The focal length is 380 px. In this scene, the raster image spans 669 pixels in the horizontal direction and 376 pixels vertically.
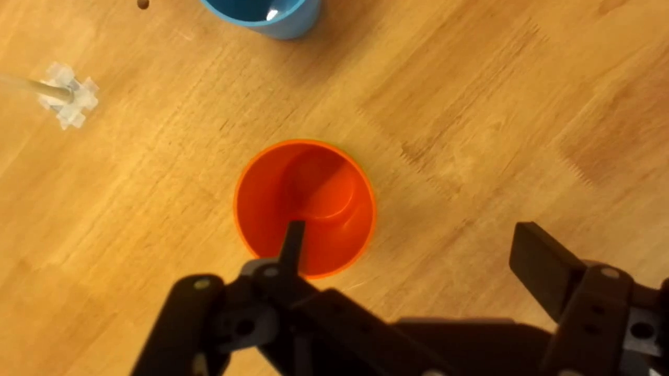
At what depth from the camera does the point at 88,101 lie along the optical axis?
12.37 inches

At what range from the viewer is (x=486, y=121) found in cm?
29.1

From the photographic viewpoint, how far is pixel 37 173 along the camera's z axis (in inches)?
12.90

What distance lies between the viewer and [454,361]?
8.2cm

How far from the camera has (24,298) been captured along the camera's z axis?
0.348 meters

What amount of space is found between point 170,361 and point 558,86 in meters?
0.305

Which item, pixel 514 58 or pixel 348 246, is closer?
pixel 348 246

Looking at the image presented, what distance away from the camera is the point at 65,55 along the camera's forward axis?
310 mm

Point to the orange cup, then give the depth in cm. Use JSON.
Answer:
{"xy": [334, 188], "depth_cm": 29.6}

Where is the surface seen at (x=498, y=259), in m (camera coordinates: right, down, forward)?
(0.130, 0.056, 0.307)

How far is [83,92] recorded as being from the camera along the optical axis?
1.028 feet

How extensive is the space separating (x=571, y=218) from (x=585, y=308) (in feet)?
0.787

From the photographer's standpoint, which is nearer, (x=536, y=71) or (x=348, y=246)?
(x=348, y=246)

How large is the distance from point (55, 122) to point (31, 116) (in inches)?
0.84

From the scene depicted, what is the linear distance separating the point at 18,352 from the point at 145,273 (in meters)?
0.153

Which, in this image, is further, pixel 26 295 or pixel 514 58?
pixel 26 295

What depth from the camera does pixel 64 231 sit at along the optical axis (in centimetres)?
33.4

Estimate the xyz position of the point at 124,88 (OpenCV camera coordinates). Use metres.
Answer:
(-0.171, -0.082, 0.310)
